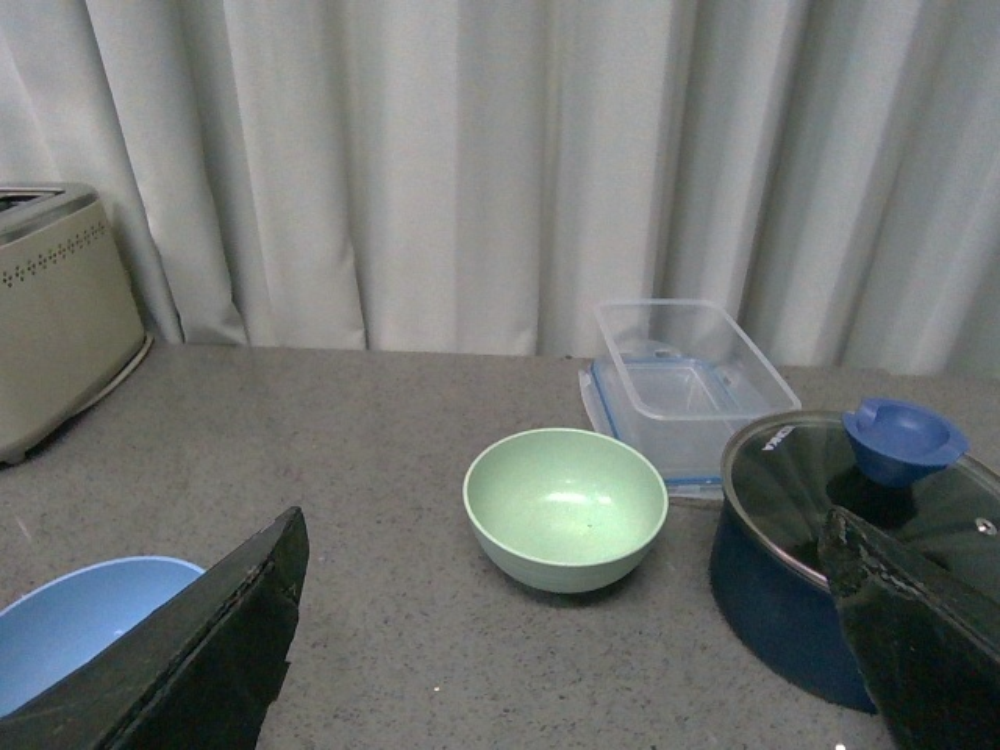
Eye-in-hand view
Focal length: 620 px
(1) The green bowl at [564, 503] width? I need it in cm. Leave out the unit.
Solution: 13.2
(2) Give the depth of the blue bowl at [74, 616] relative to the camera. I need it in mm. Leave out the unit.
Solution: 362
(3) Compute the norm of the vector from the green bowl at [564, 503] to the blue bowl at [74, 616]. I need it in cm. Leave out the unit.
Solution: 32.3
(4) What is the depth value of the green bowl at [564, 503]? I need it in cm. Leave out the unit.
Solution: 47.5
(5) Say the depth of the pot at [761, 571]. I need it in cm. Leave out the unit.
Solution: 34.1
